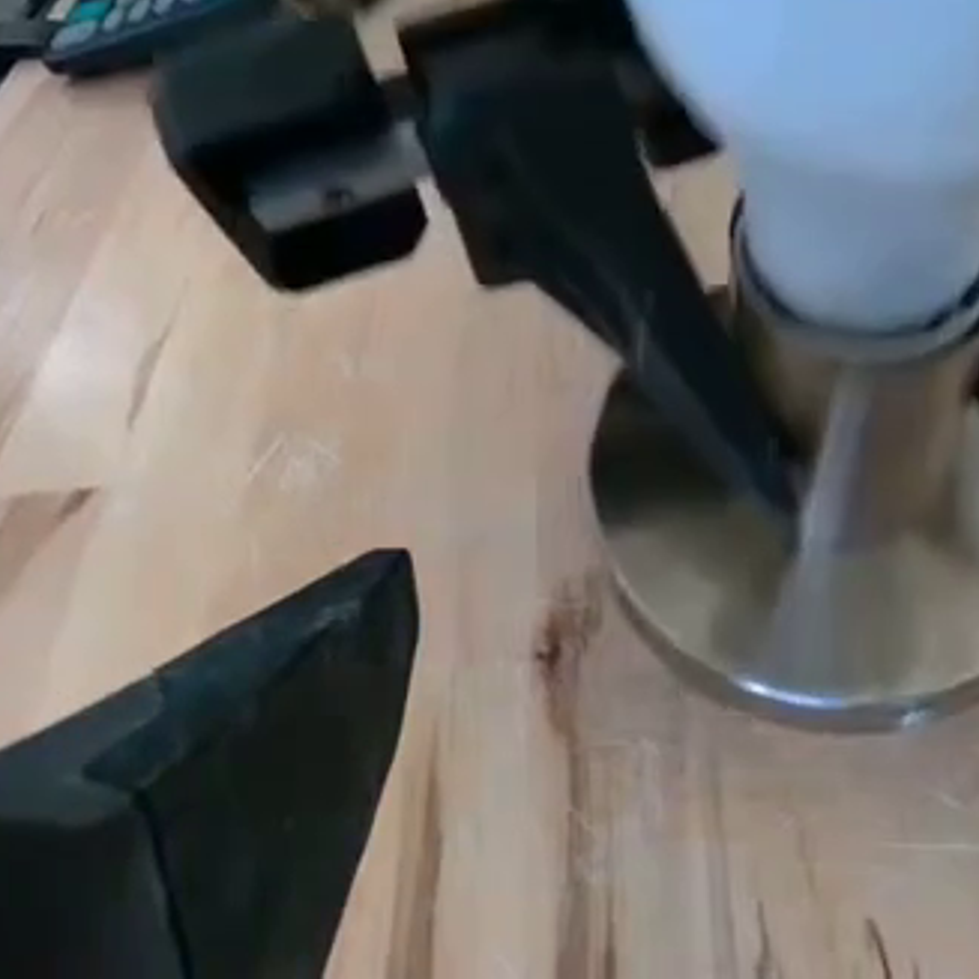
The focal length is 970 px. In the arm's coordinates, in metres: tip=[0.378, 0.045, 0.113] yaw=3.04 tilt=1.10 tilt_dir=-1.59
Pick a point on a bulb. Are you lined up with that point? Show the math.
Bulb: pixel (902, 46)
Going straight down, the gripper lands at: (768, 907)
Error right in the image ~ 0.026 m
Error up in the image ~ 0.043 m
Image right, in the arm's axes = (cos(yaw), sin(yaw)) = (cos(3.04), sin(3.04)) = (-0.995, 0.101)
Image up, in the arm's axes = (-sin(yaw), cos(yaw)) = (-0.101, -0.995)
Move = error right * image right + error up * image up = 0.026 * (-0.995, 0.101) + 0.043 * (-0.101, -0.995) = (-0.030, -0.040) m
Target = tip + move = (0.378, 0.045) + (-0.030, -0.040) = (0.348, 0.005) m
Length of the move = sqrt((-0.030)**2 + (-0.040)**2) = 0.050 m
Lined up (within 0.02 m)? 0.050 >= 0.02, so no
